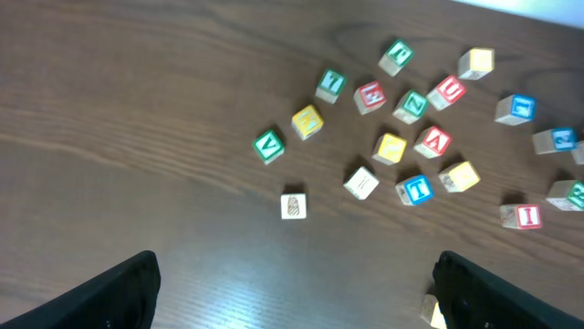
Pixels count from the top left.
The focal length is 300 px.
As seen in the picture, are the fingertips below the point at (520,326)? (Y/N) N
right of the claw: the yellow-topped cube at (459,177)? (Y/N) Y
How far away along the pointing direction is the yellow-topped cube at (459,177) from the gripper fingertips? 10.4 in
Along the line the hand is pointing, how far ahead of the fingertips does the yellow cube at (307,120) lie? 11.8 in
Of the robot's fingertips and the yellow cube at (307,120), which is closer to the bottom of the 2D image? the robot's fingertips
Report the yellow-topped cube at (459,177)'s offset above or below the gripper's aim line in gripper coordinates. 4.3 in down
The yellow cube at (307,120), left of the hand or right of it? right
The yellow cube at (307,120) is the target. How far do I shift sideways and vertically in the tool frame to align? 0.6 in right, 1.8 in down
